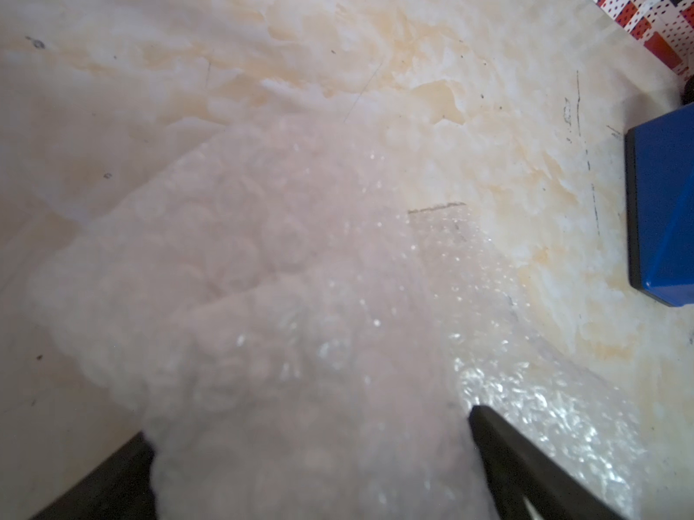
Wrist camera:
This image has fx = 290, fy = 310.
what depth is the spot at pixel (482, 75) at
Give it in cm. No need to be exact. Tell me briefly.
Roughly 21 cm from the viewpoint.
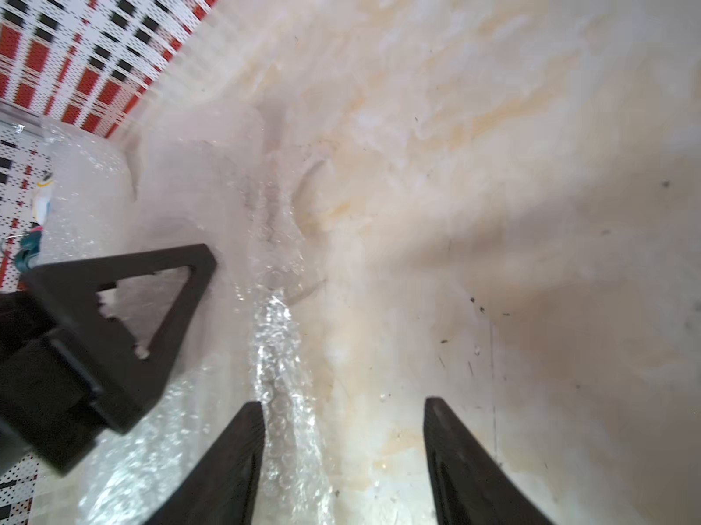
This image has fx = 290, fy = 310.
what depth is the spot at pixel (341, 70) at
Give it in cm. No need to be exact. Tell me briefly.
Roughly 22 cm from the viewpoint.
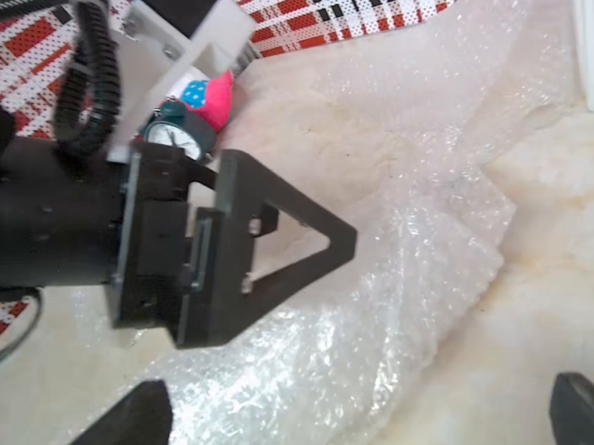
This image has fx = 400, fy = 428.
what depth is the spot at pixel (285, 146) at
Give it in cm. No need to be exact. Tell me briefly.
Roughly 56 cm from the viewpoint.
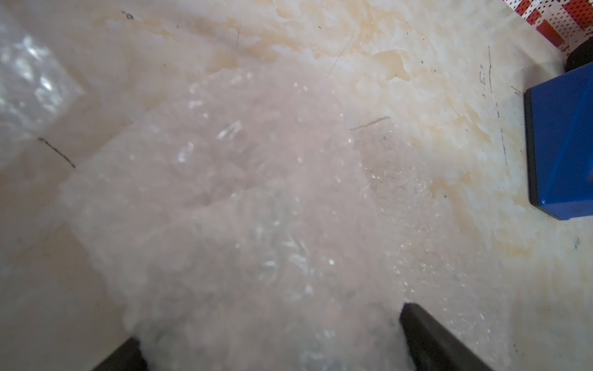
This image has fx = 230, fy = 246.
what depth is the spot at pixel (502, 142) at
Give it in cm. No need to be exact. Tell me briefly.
Roughly 26 cm from the viewpoint.
